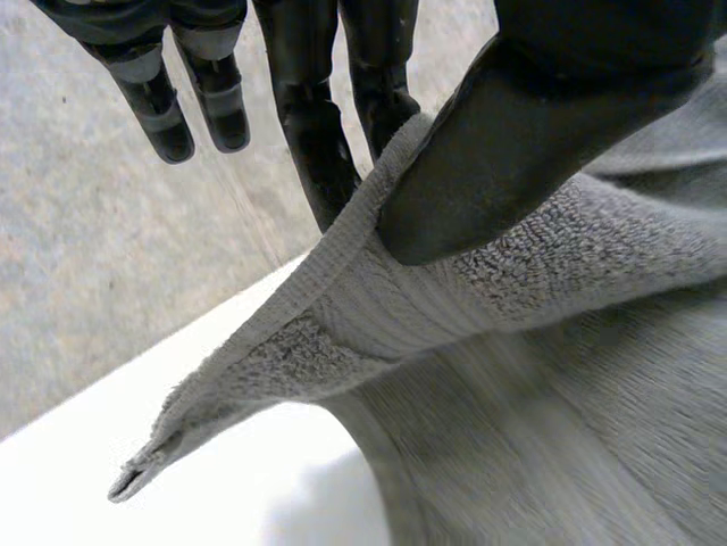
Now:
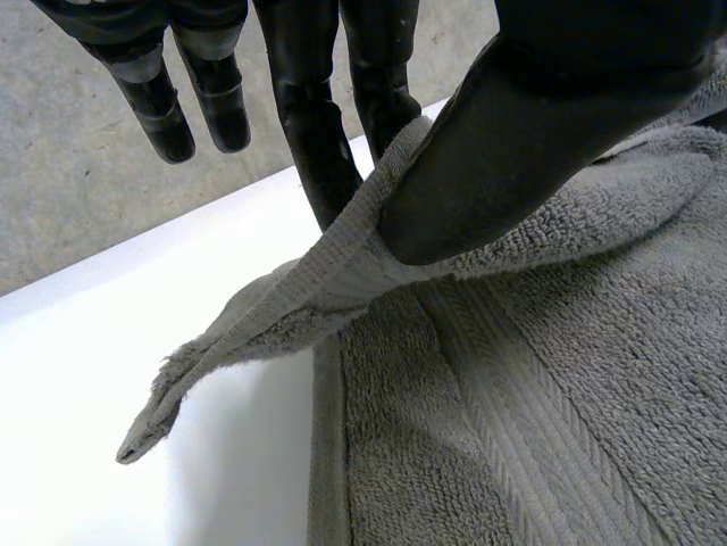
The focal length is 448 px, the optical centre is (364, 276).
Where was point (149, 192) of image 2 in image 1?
[173, 296]
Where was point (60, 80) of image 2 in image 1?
[83, 200]
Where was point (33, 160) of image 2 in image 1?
[58, 281]
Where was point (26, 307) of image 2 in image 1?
[56, 437]
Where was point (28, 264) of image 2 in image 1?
[56, 385]
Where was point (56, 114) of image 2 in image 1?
[79, 233]
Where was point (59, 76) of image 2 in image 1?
[81, 197]
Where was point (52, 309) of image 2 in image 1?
[83, 440]
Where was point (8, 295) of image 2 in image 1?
[37, 420]
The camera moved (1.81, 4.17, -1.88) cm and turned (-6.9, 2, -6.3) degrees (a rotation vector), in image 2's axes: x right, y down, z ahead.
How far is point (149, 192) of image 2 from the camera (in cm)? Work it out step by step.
In image 1: (173, 296)
Lens distortion: small
With the camera's turn undone = (173, 296) rotated by (6.9, -2, 6.3) degrees = (155, 220)
Parallax in y = 220 - 192 = 28 px
Pixels from centre = 220 - 276 = -56 px
Depth = (focal length * move down - pixels from centre * move ahead) / parallax = (448 * 4.17 - (-56) * (-1.88)) / 28 = (1868.16 - 105.28) / 28 = 1762.88 / 28 = 63.0 cm
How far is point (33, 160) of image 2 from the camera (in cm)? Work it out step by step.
In image 1: (58, 281)
Lens distortion: small
With the camera's turn undone = (58, 281) rotated by (6.9, -2, 6.3) degrees = (35, 191)
Parallax in y = 191 - 160 = 31 px
Pixels from centre = 191 - 276 = -85 px
Depth = (focal length * move down - pixels from centre * move ahead) / parallax = (448 * 4.17 - (-85) * (-1.88)) / 31 = (1868.16 - 159.8) / 31 = 1708.36 / 31 = 55.1 cm
